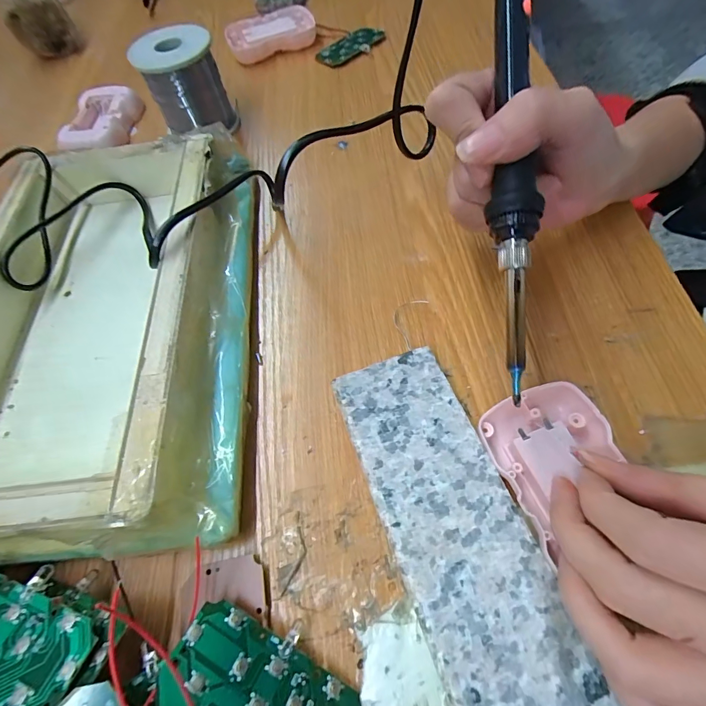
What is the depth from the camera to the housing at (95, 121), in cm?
34.3
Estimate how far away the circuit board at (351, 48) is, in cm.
39.0
